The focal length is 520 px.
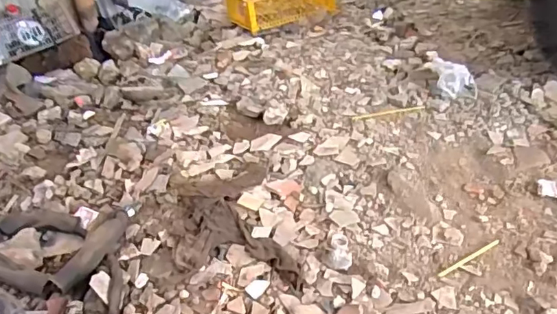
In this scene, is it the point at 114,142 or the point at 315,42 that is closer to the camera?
the point at 114,142

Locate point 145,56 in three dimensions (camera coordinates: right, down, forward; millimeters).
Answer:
(-564, -418, 2296)

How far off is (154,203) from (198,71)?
0.80 meters

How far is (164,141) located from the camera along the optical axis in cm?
173.8

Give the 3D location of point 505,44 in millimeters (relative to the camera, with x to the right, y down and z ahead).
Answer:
(906, -441, 2119)

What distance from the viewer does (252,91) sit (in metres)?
1.95

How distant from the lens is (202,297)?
1.18 m

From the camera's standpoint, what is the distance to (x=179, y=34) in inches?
96.90

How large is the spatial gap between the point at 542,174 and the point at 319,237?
2.159 feet

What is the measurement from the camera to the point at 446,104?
177.1 centimetres

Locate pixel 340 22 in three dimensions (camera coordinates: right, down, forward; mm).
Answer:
(289, -608, 2476)

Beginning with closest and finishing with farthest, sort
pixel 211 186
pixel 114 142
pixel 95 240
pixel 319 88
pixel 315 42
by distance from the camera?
pixel 95 240
pixel 211 186
pixel 114 142
pixel 319 88
pixel 315 42

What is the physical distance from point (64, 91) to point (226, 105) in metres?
0.65

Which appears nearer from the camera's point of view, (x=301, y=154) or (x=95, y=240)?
(x=95, y=240)

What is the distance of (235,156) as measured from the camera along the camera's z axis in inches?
64.49

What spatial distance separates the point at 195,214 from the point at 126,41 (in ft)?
4.00

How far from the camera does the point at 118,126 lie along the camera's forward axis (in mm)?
1839

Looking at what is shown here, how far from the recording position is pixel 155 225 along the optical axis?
140.1cm

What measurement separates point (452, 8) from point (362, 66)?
0.73m

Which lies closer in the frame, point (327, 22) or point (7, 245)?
point (7, 245)

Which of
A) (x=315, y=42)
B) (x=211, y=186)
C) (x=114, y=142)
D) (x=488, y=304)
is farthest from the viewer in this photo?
(x=315, y=42)

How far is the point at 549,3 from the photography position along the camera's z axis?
161.6 cm

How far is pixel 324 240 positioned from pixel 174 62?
1257 millimetres
